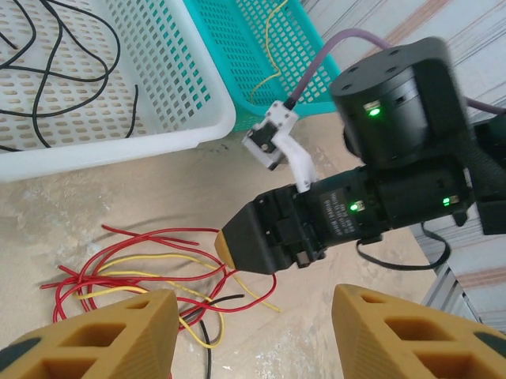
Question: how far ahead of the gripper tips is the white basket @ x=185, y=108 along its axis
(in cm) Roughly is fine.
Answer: 27 centimeters

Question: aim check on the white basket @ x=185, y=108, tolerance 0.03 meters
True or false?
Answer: False

